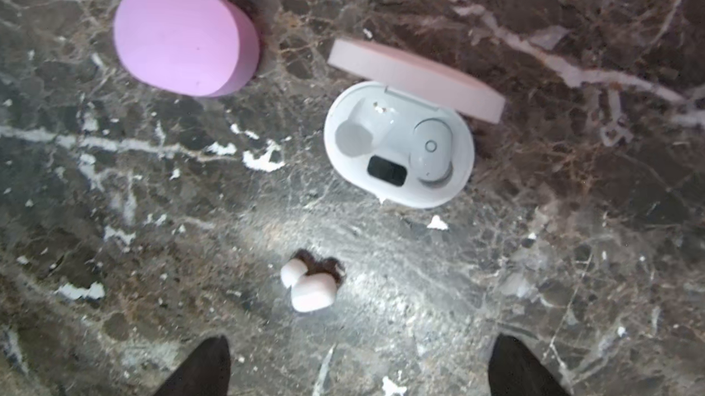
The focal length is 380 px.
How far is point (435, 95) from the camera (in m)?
0.11
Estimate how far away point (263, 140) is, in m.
0.18
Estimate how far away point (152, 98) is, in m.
0.19
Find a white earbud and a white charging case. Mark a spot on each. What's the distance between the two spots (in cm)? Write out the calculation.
White earbud: at (433, 140), depth ≈ 13.7 cm
White charging case: at (396, 133), depth ≈ 14.7 cm
Offset in the image plane ≈ 1.3 cm
Depth offset = 14.7 - 13.7 = 1.0 cm
Total distance = √(offset in the image plane² + depth offset²) = √(1.3² + 1.0²) = 1.6 cm
